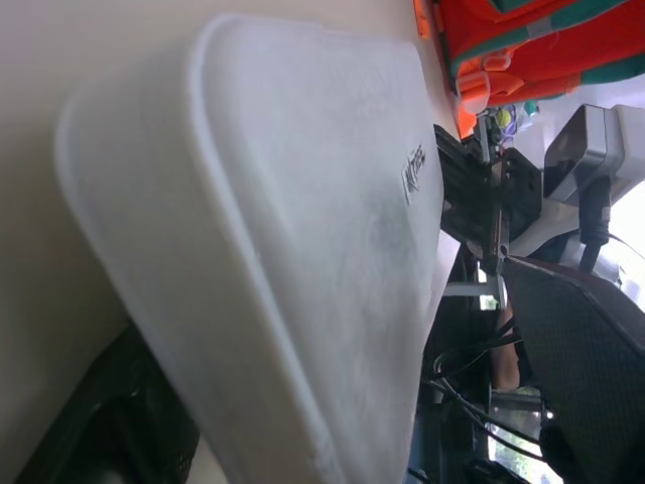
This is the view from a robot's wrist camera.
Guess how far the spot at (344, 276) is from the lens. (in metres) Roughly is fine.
around 0.07 metres
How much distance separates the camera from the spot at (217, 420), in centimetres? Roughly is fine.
around 6 centimetres
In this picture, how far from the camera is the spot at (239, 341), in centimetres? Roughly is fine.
around 6 centimetres
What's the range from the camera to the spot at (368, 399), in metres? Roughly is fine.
around 0.07 metres
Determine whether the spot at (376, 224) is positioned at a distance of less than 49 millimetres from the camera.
no
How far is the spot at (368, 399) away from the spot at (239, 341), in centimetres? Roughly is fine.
around 3 centimetres
